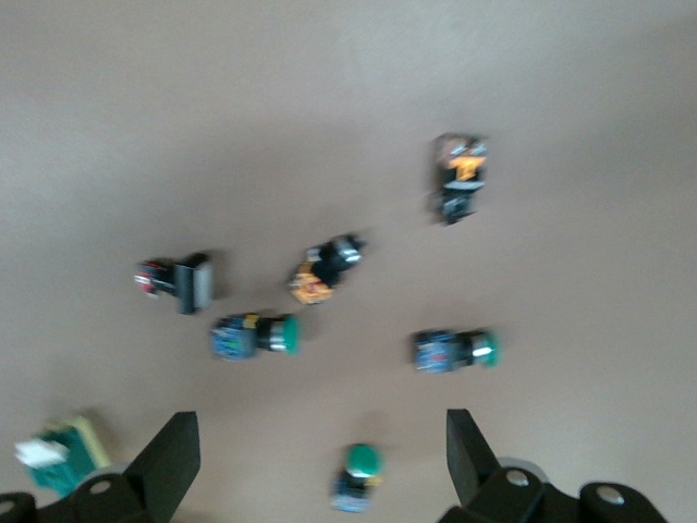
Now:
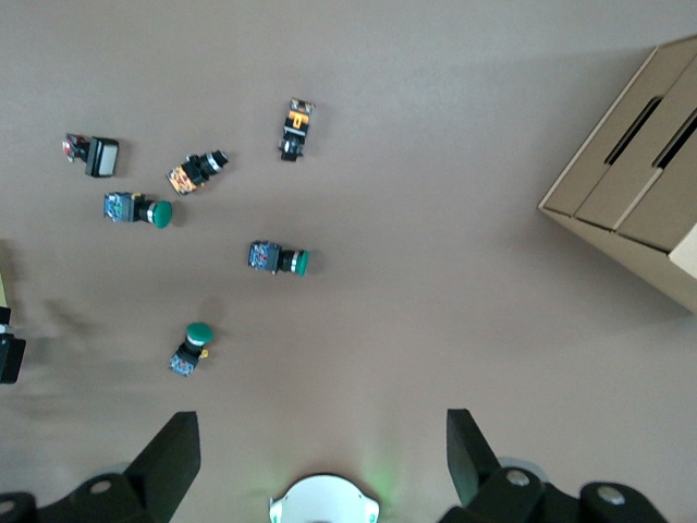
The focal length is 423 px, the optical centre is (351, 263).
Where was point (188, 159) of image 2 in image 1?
[316, 259]
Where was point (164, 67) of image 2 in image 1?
[248, 136]
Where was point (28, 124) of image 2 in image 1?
[85, 263]
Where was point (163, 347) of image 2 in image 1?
[319, 478]
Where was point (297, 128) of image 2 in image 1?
[466, 179]
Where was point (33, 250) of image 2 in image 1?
[132, 410]
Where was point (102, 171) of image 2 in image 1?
[199, 302]
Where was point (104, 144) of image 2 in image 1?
[193, 268]
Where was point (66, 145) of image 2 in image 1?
[143, 280]
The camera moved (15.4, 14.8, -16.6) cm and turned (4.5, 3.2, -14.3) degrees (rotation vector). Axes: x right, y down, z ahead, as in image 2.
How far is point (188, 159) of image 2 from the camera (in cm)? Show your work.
In image 1: (316, 259)
Lens distortion: small
Without the rotation = (316, 259) rotated by (-4.5, -3.2, 14.3) degrees = (290, 280)
Disparity in y = 280 - 159 = 121 px
Pixels from centre = 280 - 263 = 17 px
Depth = (focal length * move down - pixels from centre * move ahead) / disparity = (423 * 14.8 - 17 * (-16.6)) / 121 = (6260.4 - (-282.2)) / 121 = 6542.6 / 121 = 54.1 cm
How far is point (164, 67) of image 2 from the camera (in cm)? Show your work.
In image 1: (248, 136)
Lens distortion: small
Without the rotation = (248, 136) rotated by (-4.5, -3.2, 14.3) degrees = (256, 146)
Disparity in x = 256 - 164 = 92 px
Pixels from centre = 256 - 351 = -95 px
Depth = (focal length * move right - pixels from centre * move ahead) / disparity = (423 * 15.4 - (-95) * (-16.6)) / 92 = (6514.2 - 1577) / 92 = 4937.2 / 92 = 53.7 cm
